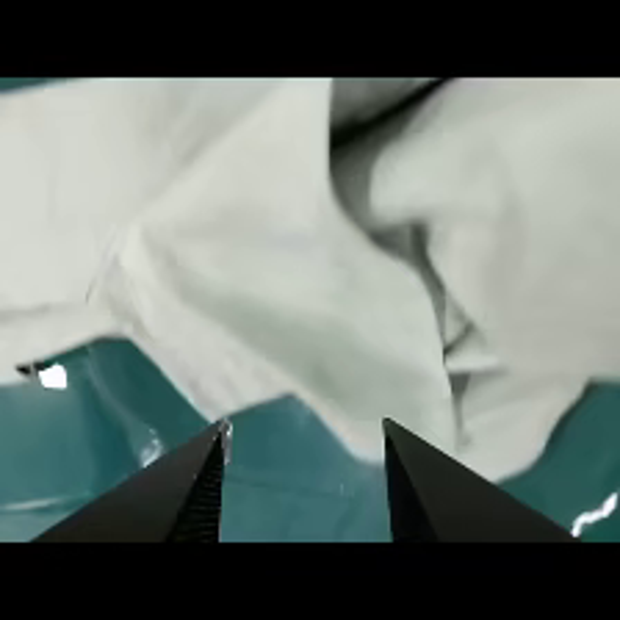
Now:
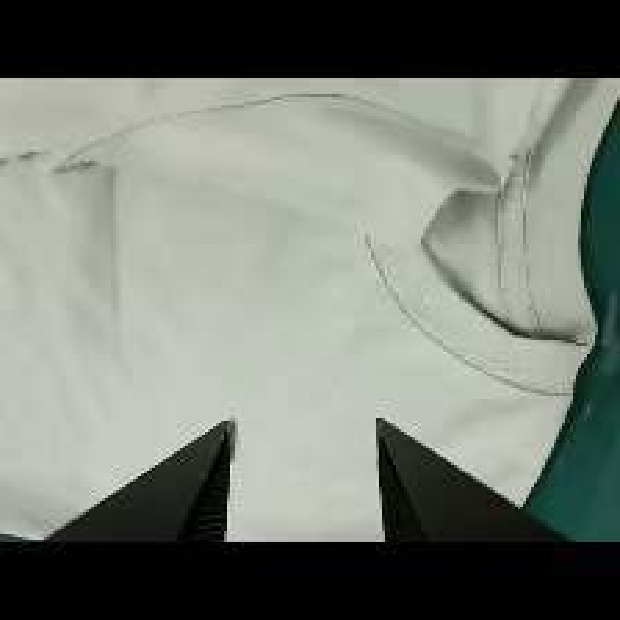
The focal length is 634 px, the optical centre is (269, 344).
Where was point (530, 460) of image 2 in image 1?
out of view
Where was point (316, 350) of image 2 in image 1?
out of view
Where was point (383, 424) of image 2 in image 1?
on the gripper
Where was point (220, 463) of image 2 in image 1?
on the gripper
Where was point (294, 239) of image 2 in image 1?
out of view
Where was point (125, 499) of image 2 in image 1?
on the gripper
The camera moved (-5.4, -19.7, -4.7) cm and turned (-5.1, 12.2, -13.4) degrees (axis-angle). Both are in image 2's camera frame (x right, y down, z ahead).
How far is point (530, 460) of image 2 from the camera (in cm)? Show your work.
In image 1: out of view, so can't triangulate
Depth ≈ 29.0 cm
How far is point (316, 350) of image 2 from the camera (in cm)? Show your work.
In image 1: out of view, so can't triangulate
Depth ≈ 31.7 cm
